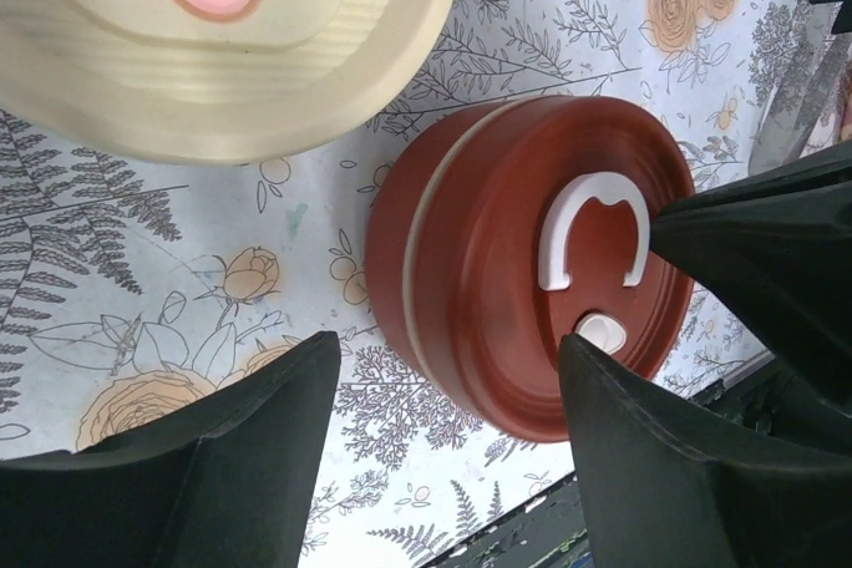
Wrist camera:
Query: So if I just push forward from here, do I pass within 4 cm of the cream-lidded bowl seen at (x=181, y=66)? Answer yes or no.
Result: no
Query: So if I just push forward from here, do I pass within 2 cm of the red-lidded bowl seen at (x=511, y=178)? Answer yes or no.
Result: no
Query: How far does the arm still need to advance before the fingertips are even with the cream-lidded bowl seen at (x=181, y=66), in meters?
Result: 0.012 m in the pointing direction.
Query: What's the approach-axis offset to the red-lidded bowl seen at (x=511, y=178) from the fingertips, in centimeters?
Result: Still 3.3 cm.
